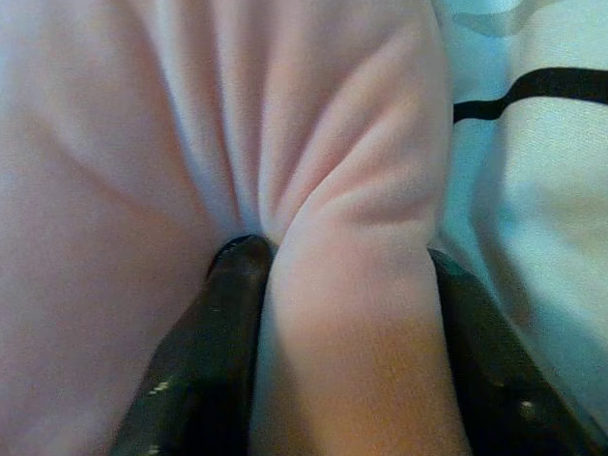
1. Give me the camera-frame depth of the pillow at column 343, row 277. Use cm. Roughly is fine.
approximately 7 cm
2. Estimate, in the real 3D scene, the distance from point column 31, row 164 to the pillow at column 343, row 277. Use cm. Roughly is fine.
approximately 7 cm
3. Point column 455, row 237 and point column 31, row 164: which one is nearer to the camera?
point column 31, row 164
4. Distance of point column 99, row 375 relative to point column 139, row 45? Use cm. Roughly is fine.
approximately 7 cm
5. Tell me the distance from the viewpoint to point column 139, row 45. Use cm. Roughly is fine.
approximately 8 cm
